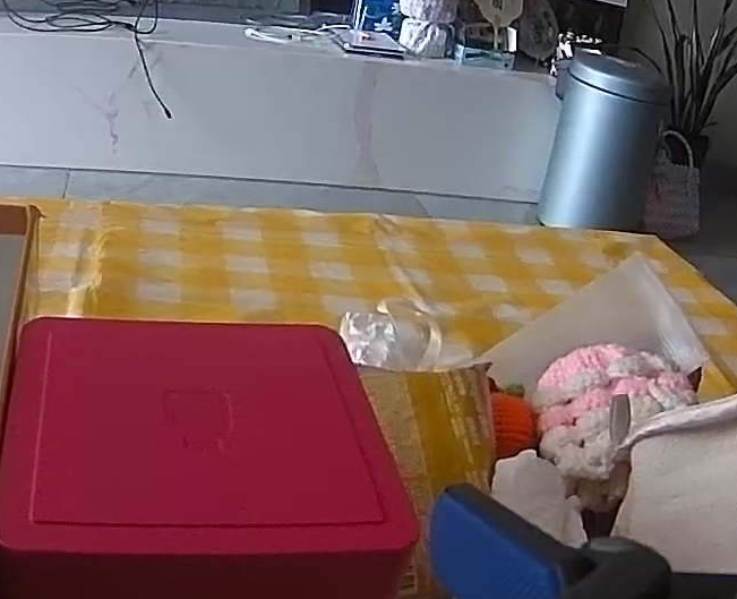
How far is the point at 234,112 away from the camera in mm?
1801

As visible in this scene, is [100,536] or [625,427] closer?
[100,536]

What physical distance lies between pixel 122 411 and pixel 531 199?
75.38 inches

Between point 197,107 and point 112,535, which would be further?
point 197,107

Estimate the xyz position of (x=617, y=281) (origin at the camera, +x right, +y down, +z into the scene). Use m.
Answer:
(0.151, -0.010, 0.494)

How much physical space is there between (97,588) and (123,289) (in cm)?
36.2

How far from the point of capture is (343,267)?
25.09 inches

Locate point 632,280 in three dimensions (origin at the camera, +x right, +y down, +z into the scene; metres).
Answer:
(0.159, -0.011, 0.491)

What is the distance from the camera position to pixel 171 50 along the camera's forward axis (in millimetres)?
1701

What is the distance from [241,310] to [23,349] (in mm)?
285

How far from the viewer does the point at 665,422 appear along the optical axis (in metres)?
0.34

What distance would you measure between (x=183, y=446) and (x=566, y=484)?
0.21 meters

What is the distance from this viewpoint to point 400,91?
1873 millimetres

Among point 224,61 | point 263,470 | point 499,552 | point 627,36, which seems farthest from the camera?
point 627,36

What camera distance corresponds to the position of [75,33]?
5.380ft

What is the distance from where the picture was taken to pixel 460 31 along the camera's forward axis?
1953 mm

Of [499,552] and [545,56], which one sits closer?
[499,552]

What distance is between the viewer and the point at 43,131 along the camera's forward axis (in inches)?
67.52

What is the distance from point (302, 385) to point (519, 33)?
1.93m

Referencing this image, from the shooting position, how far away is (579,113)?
1.83 meters

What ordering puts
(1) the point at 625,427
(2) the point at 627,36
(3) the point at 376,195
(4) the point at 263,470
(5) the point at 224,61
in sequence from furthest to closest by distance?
(2) the point at 627,36, (3) the point at 376,195, (5) the point at 224,61, (1) the point at 625,427, (4) the point at 263,470

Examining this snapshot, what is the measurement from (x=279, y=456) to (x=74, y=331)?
0.09 m

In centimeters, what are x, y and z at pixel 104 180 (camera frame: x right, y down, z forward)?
(-56.0, -25.7, 174.5)
